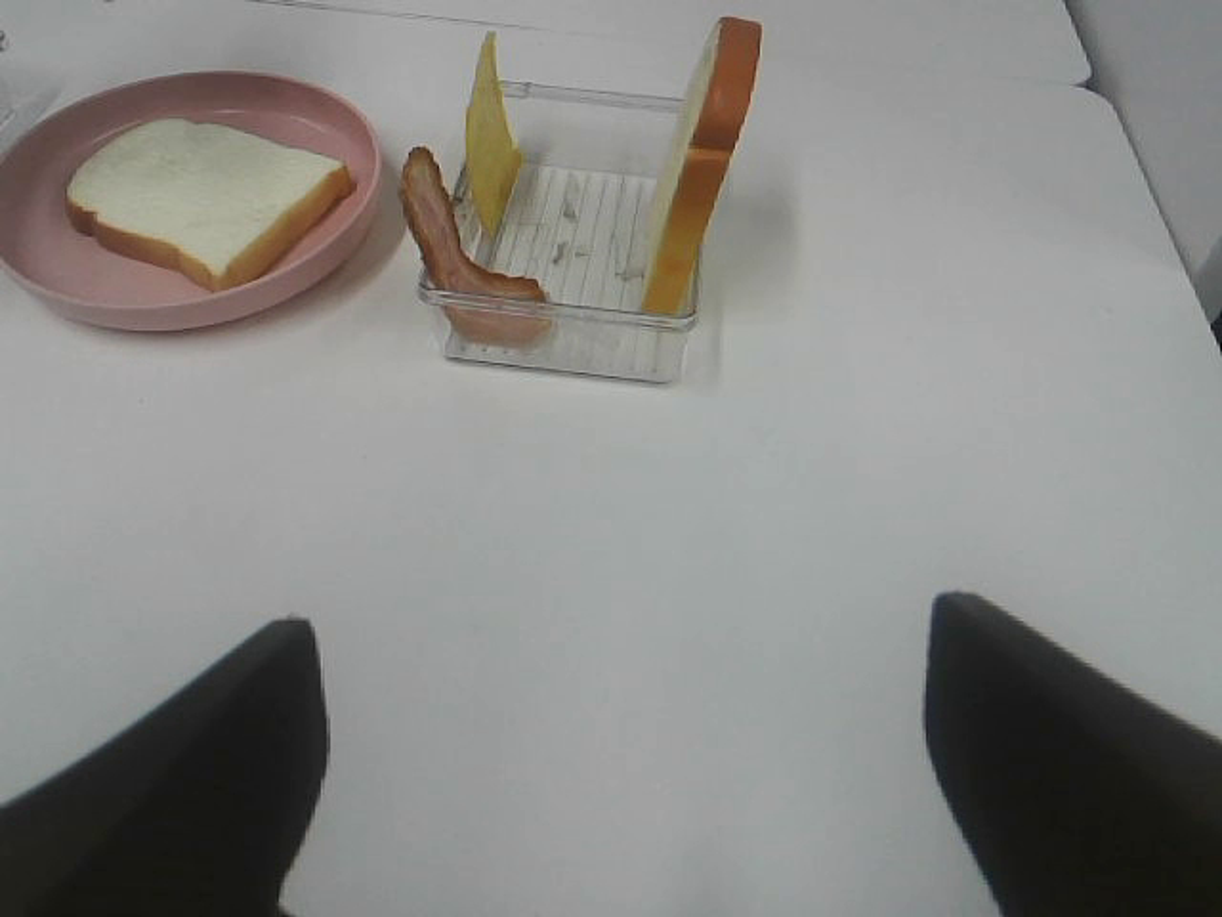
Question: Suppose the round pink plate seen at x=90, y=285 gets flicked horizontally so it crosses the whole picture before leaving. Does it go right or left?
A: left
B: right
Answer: B

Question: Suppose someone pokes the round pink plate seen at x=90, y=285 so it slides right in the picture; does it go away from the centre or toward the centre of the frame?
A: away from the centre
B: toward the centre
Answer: B

